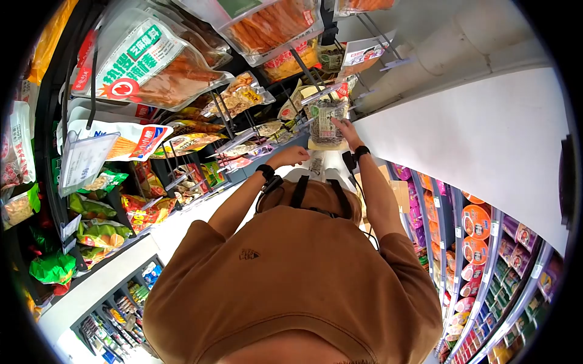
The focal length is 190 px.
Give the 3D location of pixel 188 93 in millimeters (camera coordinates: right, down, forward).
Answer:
(-175, -156, 272)

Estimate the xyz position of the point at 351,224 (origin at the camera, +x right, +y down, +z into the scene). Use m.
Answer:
(0.148, 0.100, 0.414)

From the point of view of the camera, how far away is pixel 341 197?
1.892 feet

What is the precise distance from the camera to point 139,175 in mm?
553

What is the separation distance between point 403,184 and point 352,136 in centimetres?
68.9

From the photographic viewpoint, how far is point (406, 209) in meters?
1.056

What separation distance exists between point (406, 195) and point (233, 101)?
1.114 metres

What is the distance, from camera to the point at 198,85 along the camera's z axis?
269 millimetres

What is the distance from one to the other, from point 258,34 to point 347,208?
1.614ft

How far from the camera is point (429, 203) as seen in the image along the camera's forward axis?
91.4 centimetres

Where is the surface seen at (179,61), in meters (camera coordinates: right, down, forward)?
(-0.146, -0.161, 0.183)

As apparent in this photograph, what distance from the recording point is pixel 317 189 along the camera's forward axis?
0.567m

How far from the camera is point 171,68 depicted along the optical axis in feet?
0.606

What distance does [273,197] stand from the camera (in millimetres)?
545

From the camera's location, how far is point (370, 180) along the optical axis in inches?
18.09

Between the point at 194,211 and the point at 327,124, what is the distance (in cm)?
138.8
